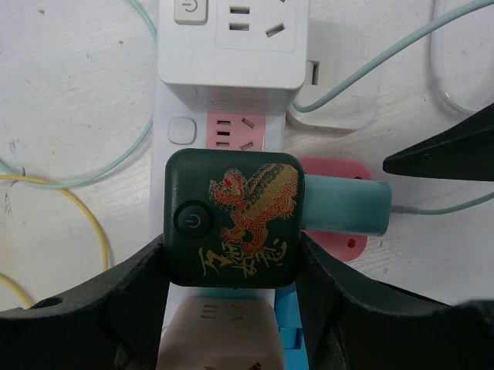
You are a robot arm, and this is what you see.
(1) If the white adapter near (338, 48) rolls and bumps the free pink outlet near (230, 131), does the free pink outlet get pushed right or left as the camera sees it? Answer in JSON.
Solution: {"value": "left"}
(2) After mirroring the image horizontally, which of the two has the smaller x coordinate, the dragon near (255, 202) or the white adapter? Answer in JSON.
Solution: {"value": "the white adapter"}
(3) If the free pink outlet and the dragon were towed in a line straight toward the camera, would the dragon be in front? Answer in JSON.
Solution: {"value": "yes"}
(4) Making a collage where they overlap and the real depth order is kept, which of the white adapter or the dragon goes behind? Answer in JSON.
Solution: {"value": "the white adapter"}
